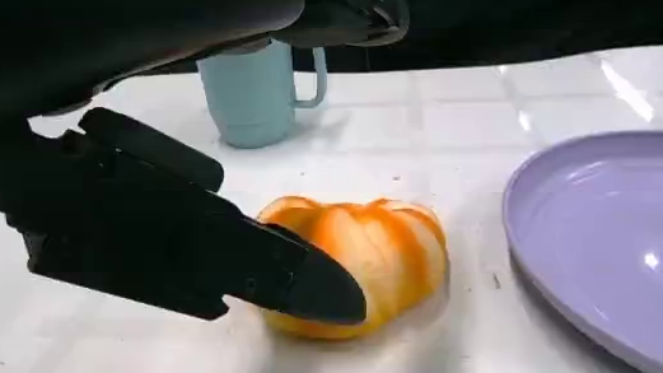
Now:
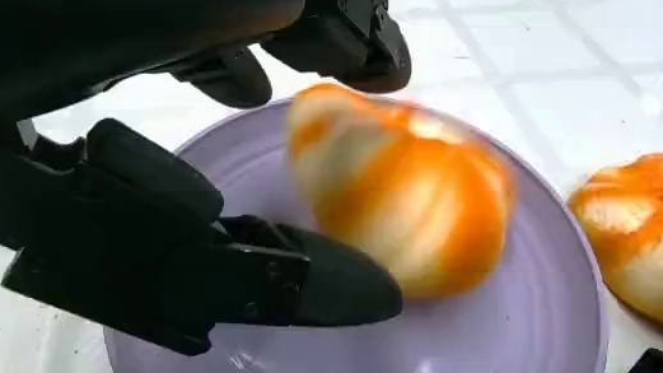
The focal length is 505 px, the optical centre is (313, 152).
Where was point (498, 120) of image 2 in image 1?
out of view
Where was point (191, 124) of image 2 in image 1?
[516, 159]
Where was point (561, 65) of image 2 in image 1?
out of view
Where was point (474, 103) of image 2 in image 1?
out of view
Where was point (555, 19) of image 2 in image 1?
out of view
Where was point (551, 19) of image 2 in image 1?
out of view
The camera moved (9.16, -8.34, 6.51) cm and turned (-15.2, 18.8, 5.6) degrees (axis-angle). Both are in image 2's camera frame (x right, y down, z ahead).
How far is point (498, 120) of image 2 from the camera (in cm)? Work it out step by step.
In image 1: out of view, so can't triangulate
Estimated depth ~ 30.9 cm
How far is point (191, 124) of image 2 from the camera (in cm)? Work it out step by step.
In image 1: (516, 159)
Lens distortion: small
Without the rotation = (516, 159) rotated by (15.2, -18.8, -5.6) degrees = (337, 14)
Parallax in x = 337 - 191 = 146 px
Pixels from centre = 337 - 313 = 24 px
Depth = (focal length * move right - pixels from centre * move ahead) / parallax = (505 * 9.16 - 24 * 6.51) / 146 = (4625.8 - 156.24) / 146 = 4469.56 / 146 = 30.6 cm
